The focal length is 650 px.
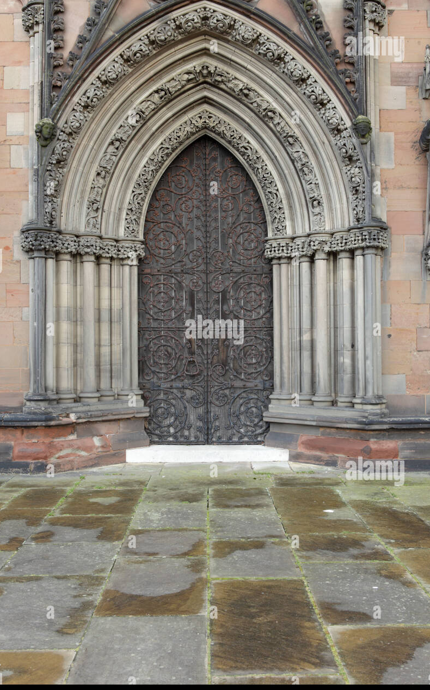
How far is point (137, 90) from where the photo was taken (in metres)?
8.41

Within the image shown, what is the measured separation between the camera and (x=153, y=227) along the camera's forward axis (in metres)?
8.99

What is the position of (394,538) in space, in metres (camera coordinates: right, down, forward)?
(1.41, 1.52, 5.02)

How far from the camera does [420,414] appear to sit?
8.01 meters

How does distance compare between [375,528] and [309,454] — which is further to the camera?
[309,454]

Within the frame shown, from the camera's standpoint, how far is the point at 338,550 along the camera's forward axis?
475 cm

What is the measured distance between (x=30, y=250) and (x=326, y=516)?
15.6ft

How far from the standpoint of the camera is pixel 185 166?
9072 millimetres

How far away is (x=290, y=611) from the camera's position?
367 cm

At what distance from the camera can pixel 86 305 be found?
27.4ft

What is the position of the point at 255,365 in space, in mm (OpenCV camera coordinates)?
(564, 292, 8966)

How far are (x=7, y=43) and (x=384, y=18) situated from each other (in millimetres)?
4732

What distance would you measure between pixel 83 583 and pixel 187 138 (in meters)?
6.50

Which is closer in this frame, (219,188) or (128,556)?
(128,556)

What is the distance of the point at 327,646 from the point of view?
324cm

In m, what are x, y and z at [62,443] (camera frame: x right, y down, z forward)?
(-1.85, 1.19, 7.81)

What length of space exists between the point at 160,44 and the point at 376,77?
9.00 feet

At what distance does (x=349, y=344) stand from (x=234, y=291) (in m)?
1.81

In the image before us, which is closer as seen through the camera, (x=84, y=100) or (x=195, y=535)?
(x=195, y=535)

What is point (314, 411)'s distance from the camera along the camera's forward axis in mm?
8238

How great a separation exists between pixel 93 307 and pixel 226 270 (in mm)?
1912
